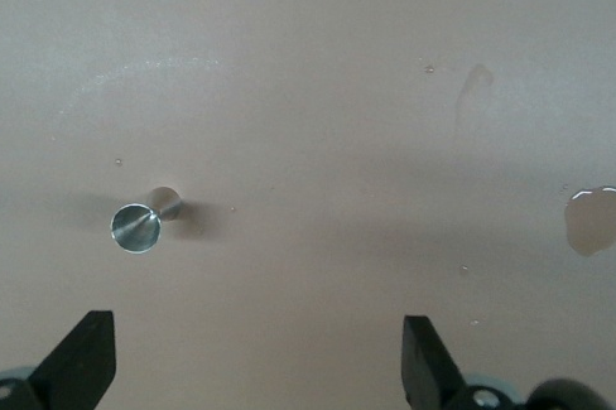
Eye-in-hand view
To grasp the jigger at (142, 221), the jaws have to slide left.
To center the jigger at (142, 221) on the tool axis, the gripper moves 0.133 meters left and 0.030 meters down.
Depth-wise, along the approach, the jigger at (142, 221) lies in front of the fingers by 0.308 meters.
